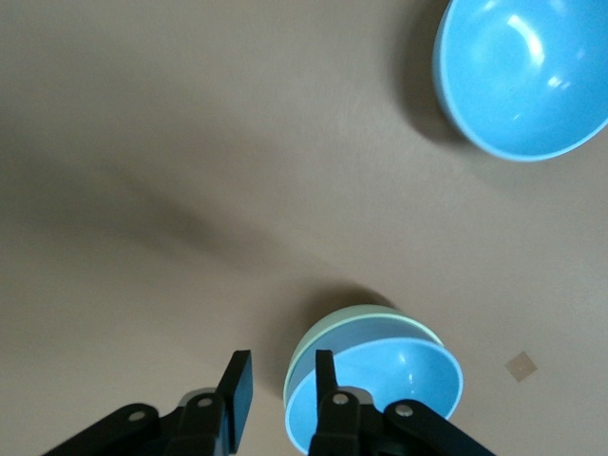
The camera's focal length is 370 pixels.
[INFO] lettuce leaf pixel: Not visible.
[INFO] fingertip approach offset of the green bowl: 102 millimeters.
